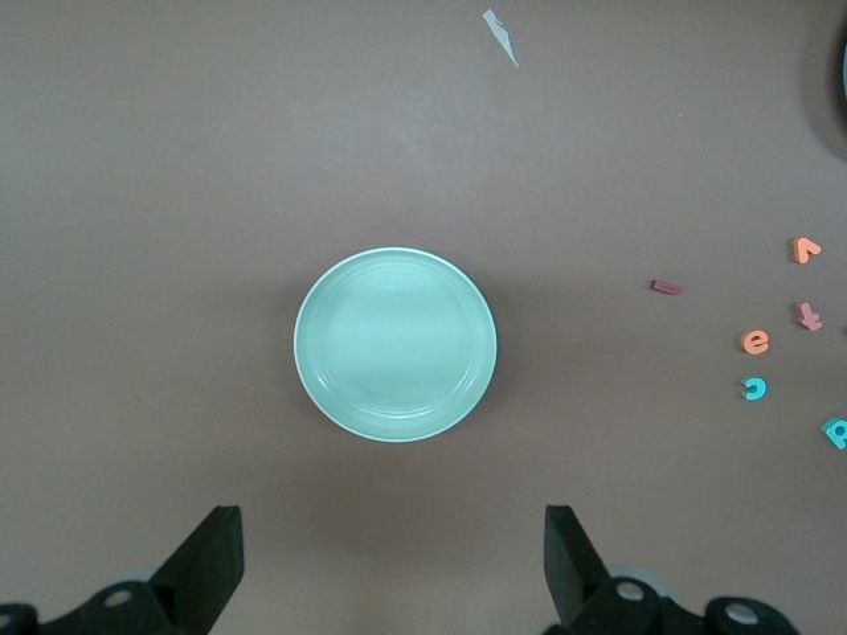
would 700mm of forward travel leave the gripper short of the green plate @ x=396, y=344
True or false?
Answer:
false
